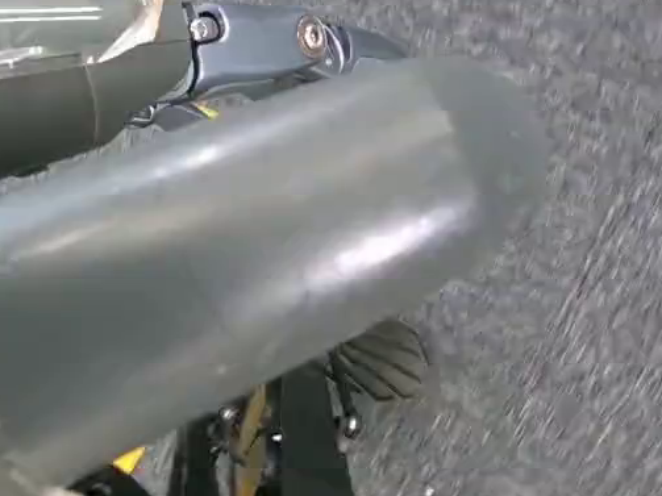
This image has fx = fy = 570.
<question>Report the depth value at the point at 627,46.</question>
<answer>Maybe 466 mm.</answer>
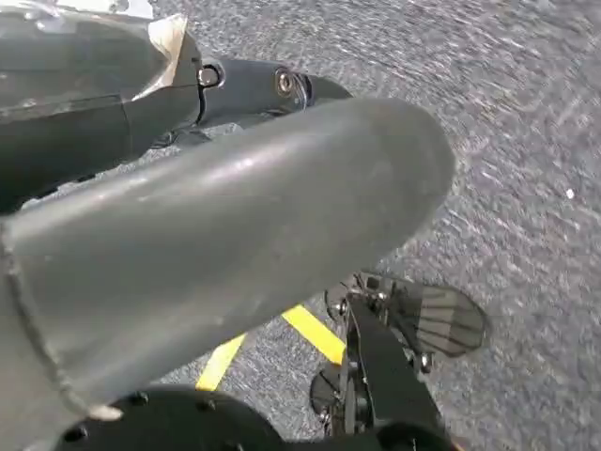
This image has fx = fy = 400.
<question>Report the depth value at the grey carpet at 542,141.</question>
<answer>Maybe 436 mm.</answer>
